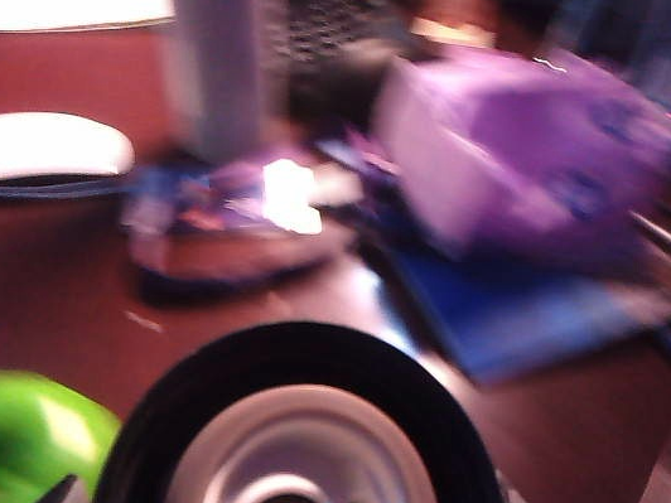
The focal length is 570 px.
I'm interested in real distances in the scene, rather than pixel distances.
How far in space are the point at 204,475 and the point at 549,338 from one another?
245 mm

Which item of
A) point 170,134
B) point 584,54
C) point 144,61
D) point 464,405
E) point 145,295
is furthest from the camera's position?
point 584,54

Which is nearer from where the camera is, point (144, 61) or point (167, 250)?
point (167, 250)

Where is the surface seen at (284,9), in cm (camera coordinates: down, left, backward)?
(-20.8, 4.4, -49.9)

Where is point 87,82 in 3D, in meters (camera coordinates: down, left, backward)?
(-0.133, 0.195, -0.458)

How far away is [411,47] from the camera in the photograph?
1.376 feet

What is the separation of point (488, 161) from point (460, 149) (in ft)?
0.049

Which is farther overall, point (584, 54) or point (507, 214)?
point (584, 54)

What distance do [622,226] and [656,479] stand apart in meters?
0.130

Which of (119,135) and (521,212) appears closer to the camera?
(521,212)

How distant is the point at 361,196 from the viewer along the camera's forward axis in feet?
1.177

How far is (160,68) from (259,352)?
0.432 meters

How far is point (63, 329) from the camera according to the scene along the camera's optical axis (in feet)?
0.958

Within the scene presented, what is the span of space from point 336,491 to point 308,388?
1.7 centimetres

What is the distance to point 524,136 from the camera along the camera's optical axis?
297 mm

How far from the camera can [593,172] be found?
302 mm

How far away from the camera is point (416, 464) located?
0.094 metres

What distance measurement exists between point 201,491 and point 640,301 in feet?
0.948

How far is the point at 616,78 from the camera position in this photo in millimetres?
327

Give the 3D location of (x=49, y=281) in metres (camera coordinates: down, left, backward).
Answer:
(0.016, 0.155, -0.313)

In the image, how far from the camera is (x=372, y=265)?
0.336m

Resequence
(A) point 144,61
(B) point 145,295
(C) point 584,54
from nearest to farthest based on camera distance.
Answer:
1. (B) point 145,295
2. (A) point 144,61
3. (C) point 584,54

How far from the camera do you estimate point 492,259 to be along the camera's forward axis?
1.076 ft
